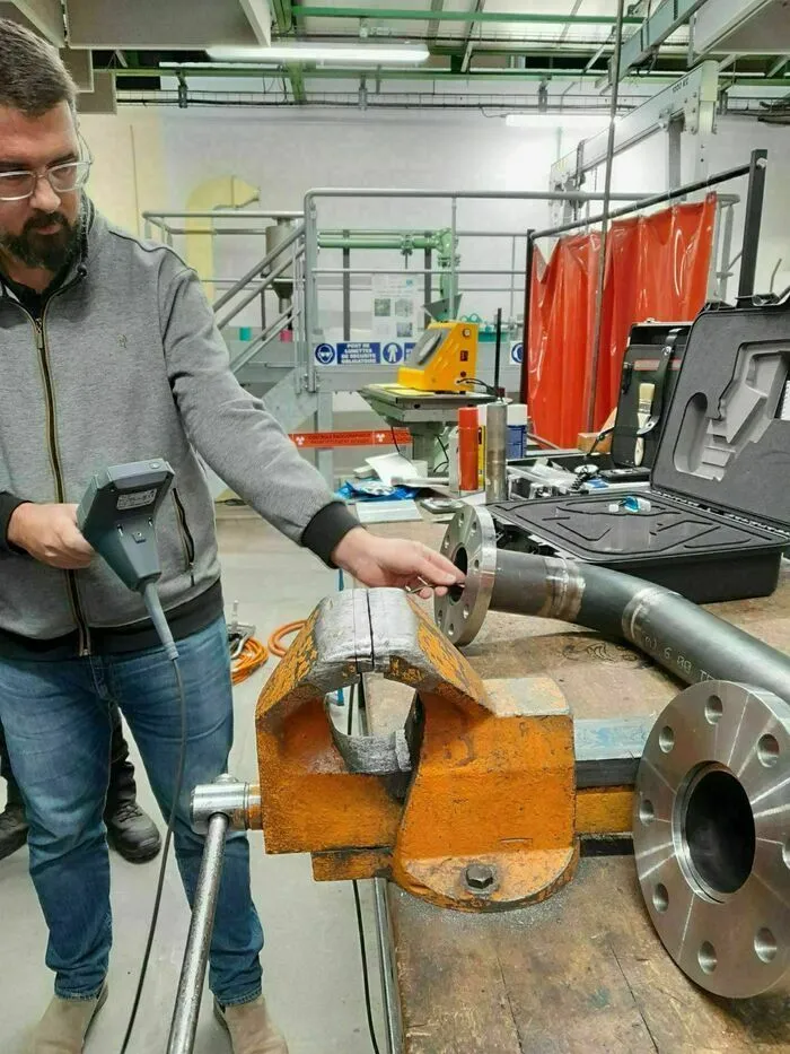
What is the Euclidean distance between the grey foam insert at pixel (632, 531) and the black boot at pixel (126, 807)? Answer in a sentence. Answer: It's about 1.04 m.
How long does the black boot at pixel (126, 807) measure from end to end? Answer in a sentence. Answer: My estimate is 0.28 m.
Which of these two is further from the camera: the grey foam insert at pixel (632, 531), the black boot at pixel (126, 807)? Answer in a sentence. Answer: The black boot is the farther one.
